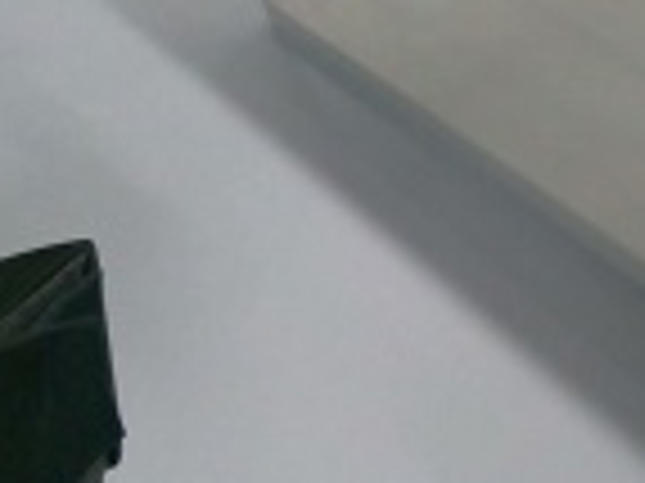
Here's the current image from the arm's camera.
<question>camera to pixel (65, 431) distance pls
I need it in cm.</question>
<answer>8.5</answer>
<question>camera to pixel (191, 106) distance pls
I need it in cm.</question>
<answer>38.7</answer>
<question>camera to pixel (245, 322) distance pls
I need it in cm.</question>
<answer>31.2</answer>
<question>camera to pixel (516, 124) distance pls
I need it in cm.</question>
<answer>32.4</answer>
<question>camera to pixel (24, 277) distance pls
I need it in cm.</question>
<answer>8.8</answer>
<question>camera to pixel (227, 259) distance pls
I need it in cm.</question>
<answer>33.1</answer>
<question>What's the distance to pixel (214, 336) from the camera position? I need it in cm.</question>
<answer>31.1</answer>
